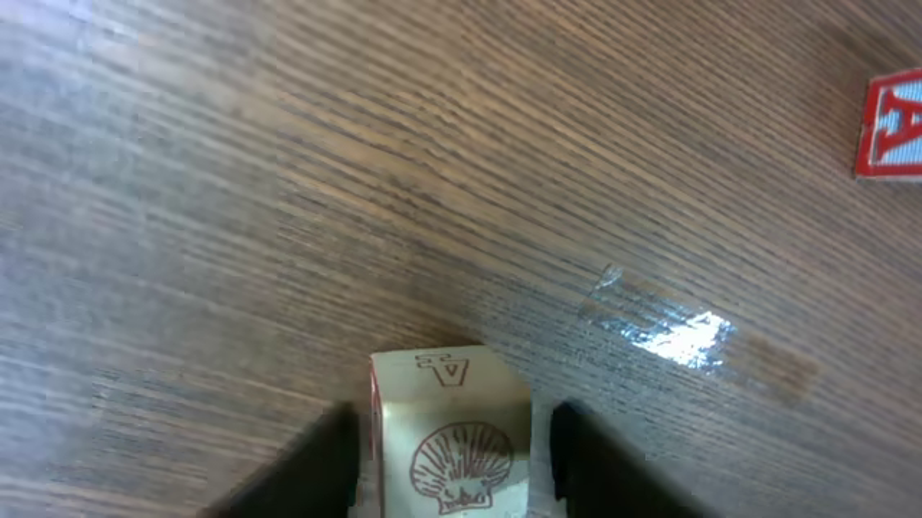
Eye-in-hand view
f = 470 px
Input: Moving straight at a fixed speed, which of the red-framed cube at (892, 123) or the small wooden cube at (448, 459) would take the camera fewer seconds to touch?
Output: the small wooden cube
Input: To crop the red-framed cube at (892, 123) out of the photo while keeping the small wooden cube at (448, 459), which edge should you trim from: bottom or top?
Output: top
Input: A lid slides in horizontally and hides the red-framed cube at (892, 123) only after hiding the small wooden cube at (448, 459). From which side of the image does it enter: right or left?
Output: left
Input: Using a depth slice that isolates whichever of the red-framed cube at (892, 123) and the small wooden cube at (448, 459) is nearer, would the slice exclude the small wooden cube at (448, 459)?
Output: no
